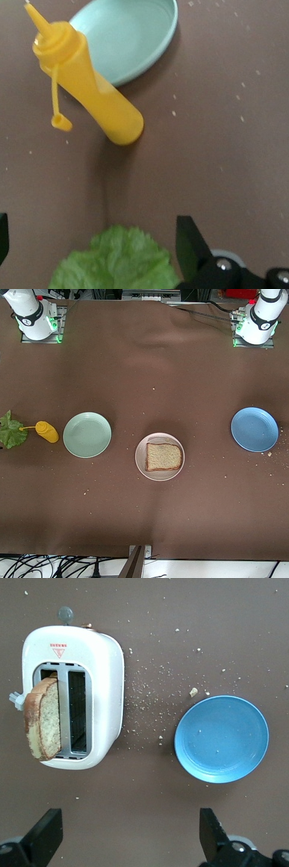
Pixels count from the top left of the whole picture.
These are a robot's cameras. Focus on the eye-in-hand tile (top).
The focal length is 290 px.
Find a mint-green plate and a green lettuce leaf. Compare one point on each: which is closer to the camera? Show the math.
Mint-green plate: pixel (131, 29), depth ≈ 42.5 cm
Green lettuce leaf: pixel (116, 268), depth ≈ 25.3 cm
Depths: 25.3 < 42.5
Closer to the camera: green lettuce leaf
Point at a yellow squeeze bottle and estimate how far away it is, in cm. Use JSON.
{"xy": [89, 89], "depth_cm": 26.6}
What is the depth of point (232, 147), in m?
0.270
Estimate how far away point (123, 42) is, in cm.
41.7
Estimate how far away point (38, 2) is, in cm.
63.3
